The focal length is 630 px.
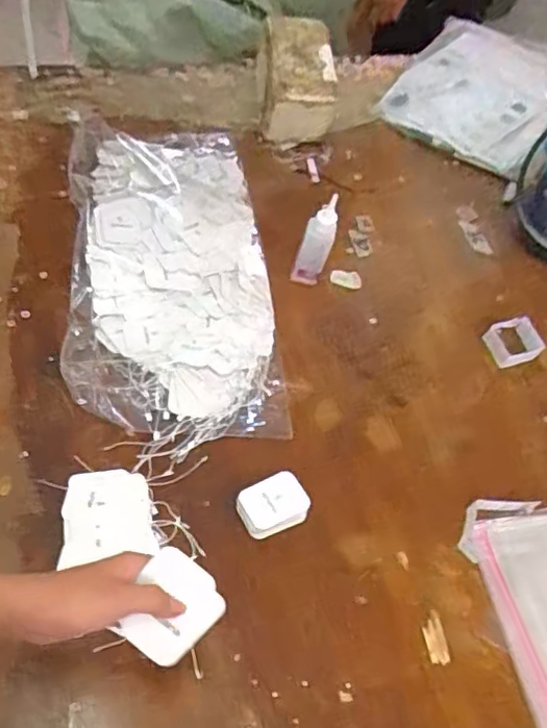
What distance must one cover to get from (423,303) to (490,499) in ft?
1.013

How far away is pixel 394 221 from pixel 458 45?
41.7 cm

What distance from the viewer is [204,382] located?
0.774 meters

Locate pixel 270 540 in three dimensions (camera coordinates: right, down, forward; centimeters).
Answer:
(-0.7, 20.2, 69.2)

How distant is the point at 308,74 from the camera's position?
40.96 inches

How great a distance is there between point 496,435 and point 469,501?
0.350ft

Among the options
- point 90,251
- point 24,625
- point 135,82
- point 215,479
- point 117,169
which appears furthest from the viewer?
point 135,82

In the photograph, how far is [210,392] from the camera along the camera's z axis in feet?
2.535

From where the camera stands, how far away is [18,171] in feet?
3.132

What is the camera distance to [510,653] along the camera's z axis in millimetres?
676

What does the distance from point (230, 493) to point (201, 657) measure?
0.191 meters

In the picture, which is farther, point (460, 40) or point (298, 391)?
point (460, 40)

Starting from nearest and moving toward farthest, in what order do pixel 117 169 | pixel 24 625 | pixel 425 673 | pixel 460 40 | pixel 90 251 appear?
pixel 24 625 < pixel 425 673 < pixel 90 251 < pixel 117 169 < pixel 460 40

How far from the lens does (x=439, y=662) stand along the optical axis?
25.70 inches

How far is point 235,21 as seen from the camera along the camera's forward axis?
2.051 m

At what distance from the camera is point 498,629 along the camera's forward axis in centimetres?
69.0

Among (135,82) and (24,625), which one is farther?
(135,82)

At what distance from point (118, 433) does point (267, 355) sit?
0.709 ft

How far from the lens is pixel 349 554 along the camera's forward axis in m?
0.697

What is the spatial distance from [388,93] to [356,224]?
0.942ft

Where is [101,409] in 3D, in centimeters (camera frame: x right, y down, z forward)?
(-20.7, 5.8, 72.1)

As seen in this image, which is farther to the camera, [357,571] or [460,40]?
[460,40]

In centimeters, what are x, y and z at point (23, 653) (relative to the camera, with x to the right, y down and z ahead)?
(-24.8, 29.1, 55.4)
